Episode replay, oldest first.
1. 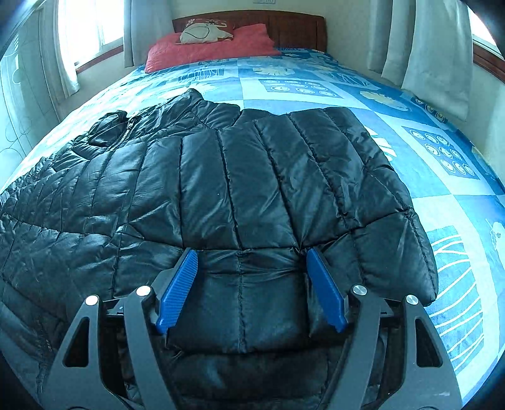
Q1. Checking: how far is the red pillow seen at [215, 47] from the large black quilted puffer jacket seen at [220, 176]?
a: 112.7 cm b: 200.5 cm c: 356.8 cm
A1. a: 112.7 cm

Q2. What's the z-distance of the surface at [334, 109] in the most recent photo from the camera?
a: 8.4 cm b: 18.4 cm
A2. b: 18.4 cm

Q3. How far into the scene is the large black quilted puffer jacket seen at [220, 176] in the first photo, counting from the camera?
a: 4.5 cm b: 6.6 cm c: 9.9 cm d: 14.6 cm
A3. d: 14.6 cm

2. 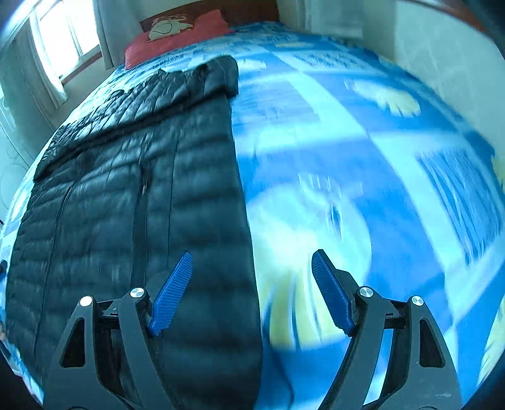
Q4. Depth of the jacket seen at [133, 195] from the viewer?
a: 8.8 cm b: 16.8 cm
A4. b: 16.8 cm

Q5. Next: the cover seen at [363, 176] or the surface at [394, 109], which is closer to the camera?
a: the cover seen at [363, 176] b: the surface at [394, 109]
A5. a: the cover seen at [363, 176]

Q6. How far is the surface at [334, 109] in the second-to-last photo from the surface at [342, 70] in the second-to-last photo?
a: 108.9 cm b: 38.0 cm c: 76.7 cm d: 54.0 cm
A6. c: 76.7 cm

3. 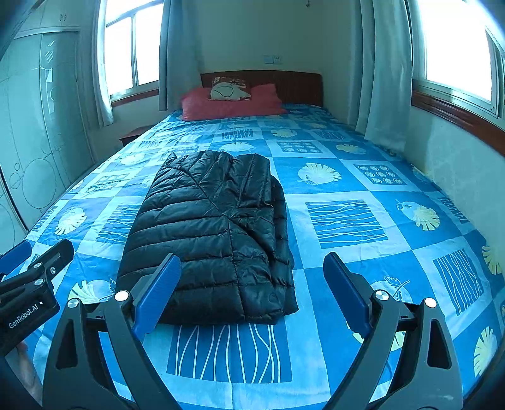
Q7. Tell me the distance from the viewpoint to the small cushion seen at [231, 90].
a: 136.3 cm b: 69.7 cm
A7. a: 136.3 cm

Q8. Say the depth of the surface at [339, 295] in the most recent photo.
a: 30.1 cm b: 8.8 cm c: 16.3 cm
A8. b: 8.8 cm

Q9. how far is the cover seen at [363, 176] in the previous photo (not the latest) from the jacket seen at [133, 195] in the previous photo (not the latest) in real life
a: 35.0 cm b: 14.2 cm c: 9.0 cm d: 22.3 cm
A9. d: 22.3 cm

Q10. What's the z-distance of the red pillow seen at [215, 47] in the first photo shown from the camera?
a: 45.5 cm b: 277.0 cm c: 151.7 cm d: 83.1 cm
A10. d: 83.1 cm

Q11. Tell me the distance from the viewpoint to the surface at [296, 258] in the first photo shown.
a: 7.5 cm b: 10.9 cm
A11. b: 10.9 cm

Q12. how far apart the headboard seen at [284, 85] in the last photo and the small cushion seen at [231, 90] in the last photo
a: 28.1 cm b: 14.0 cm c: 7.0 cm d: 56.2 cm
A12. d: 56.2 cm

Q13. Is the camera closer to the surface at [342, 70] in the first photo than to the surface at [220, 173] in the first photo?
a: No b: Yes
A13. a: No

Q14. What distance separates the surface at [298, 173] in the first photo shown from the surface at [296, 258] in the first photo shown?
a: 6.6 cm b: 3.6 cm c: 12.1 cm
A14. a: 6.6 cm

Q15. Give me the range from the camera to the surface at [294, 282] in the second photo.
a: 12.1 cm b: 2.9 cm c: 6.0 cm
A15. a: 12.1 cm

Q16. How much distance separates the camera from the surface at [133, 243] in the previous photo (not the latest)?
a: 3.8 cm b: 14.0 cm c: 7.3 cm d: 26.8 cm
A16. b: 14.0 cm

